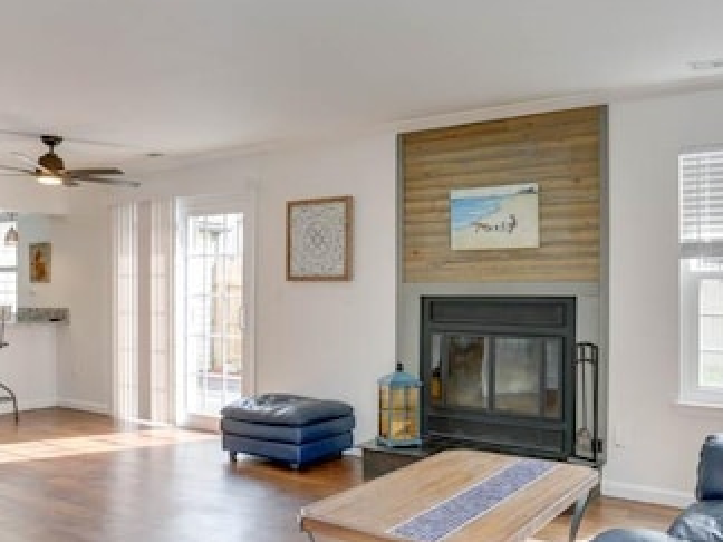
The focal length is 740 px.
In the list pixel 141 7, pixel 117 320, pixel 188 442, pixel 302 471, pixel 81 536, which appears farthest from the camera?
pixel 117 320

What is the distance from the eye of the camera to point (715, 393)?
4.10 m

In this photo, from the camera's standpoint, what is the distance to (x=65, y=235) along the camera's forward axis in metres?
8.08

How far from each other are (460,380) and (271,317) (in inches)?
72.8

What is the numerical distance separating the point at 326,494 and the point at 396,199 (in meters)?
2.14

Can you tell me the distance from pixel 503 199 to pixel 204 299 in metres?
3.19

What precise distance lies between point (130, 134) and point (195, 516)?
2987 mm

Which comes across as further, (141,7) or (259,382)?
(259,382)

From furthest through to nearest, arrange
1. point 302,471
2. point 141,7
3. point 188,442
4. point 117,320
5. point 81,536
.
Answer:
point 117,320, point 188,442, point 302,471, point 81,536, point 141,7

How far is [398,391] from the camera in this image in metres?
5.11

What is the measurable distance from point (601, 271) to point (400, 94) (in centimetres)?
164

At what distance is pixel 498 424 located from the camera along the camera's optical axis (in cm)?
490

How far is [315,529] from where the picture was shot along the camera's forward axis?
2.71 m

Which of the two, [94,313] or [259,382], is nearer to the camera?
[259,382]

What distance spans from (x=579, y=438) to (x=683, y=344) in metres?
0.88

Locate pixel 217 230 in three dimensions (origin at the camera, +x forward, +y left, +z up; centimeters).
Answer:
(675, 128, 36)

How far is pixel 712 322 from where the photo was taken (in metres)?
4.15

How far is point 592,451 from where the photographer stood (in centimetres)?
447

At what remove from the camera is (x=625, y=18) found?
10.4 feet

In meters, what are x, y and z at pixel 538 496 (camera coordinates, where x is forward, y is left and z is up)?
(2.95, -0.72, -0.91)

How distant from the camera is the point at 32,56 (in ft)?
12.7

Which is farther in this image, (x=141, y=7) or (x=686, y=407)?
(x=686, y=407)

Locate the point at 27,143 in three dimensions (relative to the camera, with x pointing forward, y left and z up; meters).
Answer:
(6.07, 2.63, 1.01)
